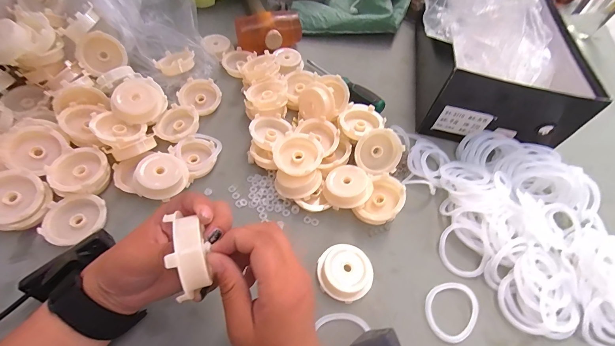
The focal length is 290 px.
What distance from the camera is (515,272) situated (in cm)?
31.8

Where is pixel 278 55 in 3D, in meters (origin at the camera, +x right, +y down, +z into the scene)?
(-0.048, -0.195, 0.490)

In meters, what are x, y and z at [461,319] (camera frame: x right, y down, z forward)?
(0.161, 0.153, 0.307)

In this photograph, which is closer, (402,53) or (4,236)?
(4,236)

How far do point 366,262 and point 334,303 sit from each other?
5.3 cm

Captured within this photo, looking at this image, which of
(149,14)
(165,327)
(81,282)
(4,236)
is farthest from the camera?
(149,14)

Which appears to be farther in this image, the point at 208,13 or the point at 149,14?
the point at 208,13

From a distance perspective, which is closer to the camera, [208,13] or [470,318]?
[470,318]

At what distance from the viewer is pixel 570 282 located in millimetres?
315

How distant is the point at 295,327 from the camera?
18.5cm

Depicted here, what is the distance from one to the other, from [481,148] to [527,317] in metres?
0.207

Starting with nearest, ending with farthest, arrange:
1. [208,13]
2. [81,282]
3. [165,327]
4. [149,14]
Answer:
[81,282]
[165,327]
[149,14]
[208,13]

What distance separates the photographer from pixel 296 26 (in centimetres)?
52.8

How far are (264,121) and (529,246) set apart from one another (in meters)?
0.344

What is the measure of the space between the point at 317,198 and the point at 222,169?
12.9 cm

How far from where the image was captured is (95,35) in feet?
1.316

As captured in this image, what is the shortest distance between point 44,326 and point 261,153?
264mm

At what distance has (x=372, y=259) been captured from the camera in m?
0.332

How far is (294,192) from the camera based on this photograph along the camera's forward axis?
1.143 ft

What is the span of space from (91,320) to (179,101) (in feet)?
0.945

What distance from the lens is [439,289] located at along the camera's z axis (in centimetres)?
31.8

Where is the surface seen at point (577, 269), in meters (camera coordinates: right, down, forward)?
(0.297, 0.106, 0.324)

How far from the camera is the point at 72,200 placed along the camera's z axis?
0.334 m
